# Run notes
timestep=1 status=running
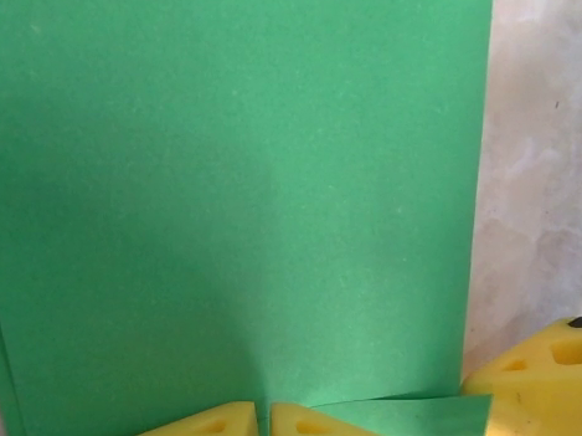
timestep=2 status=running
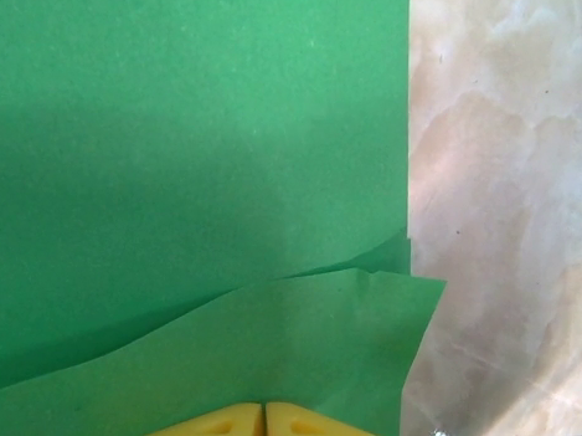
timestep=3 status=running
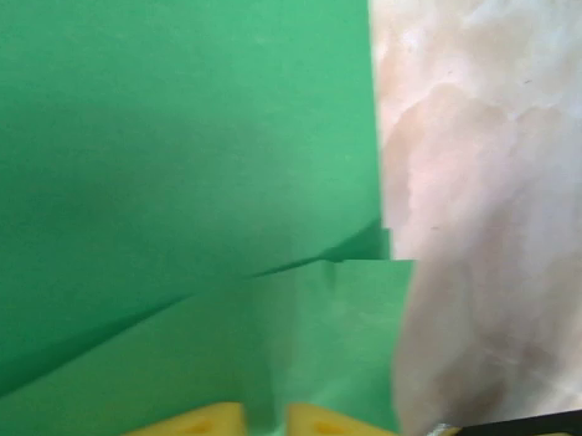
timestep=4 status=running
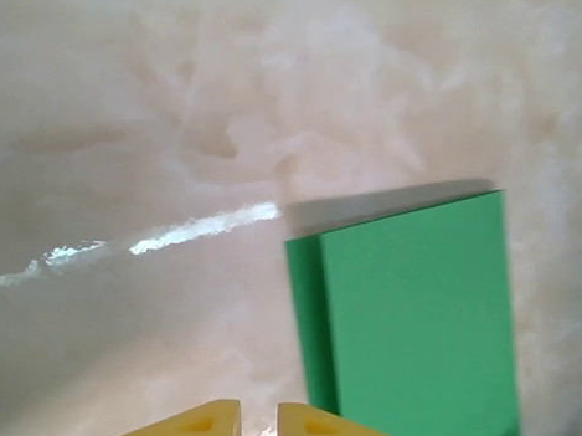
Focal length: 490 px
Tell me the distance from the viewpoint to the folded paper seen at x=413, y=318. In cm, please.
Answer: 16.0 centimeters
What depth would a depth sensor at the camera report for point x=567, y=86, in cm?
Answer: 21.5 centimeters
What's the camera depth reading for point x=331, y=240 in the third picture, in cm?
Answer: 9.3 centimeters
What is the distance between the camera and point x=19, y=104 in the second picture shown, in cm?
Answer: 5.7 centimeters
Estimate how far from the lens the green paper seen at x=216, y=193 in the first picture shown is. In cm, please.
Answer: 7.6 centimeters
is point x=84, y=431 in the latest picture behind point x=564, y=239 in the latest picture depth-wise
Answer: nope
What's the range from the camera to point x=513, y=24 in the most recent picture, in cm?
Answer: 19.1 centimeters
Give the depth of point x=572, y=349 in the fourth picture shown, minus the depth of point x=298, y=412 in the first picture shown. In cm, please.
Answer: 13.7 centimeters
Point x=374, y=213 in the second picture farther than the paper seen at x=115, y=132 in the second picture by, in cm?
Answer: 3.3 centimeters
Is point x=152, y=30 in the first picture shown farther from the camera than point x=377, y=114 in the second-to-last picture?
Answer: nope
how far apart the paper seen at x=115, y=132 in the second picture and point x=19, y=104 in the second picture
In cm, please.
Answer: 1.2 centimeters
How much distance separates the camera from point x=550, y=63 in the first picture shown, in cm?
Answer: 12.8 centimeters
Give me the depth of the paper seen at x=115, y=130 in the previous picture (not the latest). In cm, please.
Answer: 6.5 centimeters
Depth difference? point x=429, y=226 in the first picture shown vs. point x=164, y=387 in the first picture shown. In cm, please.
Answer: 3.3 centimeters
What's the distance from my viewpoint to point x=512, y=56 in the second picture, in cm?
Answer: 11.2 centimeters
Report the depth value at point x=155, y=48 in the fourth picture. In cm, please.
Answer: 10.9 centimeters
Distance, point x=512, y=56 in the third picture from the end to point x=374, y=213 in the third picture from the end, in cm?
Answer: 5.0 centimeters
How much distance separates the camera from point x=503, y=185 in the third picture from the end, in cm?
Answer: 12.1 centimeters
